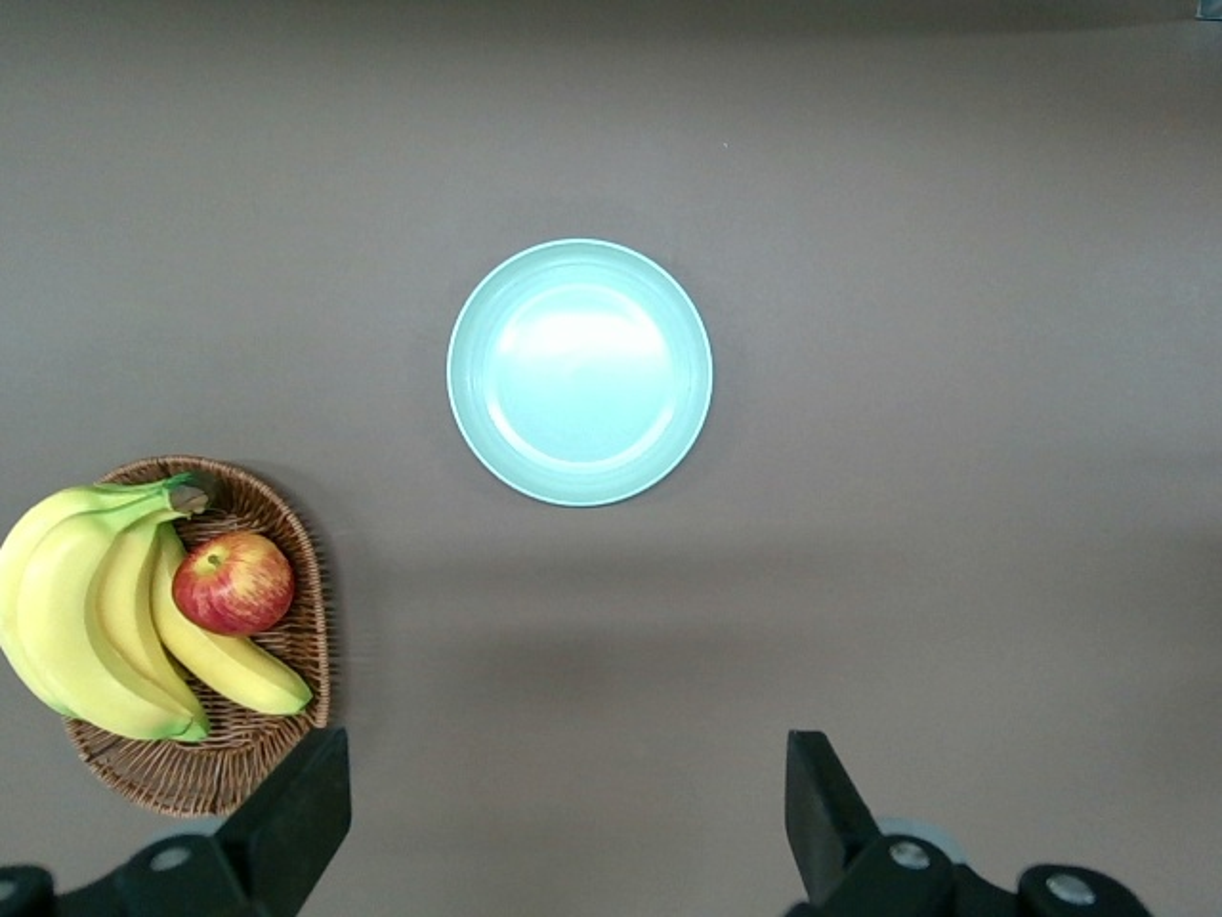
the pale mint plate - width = 19.9 cm
